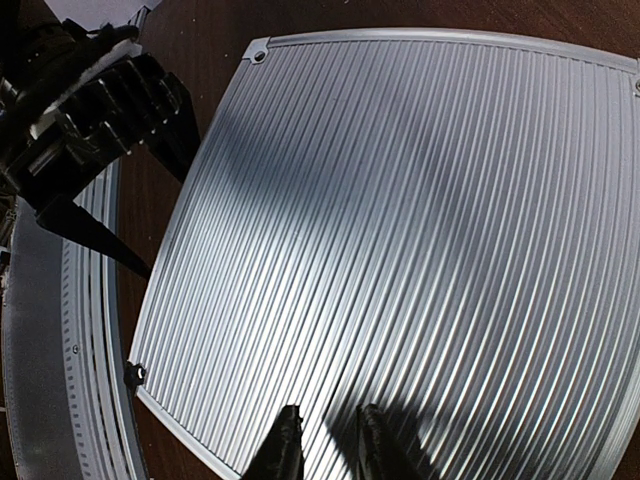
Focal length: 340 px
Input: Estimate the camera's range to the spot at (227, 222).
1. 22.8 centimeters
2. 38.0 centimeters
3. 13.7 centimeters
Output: 3
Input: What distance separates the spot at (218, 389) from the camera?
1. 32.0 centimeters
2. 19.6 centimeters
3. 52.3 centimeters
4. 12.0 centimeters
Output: 4
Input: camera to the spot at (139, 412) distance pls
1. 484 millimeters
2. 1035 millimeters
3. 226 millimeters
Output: 3
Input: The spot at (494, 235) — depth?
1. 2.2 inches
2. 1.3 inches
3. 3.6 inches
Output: 3
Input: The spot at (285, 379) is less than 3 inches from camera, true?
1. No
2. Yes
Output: 1
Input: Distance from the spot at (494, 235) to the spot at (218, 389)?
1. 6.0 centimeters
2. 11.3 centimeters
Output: 2
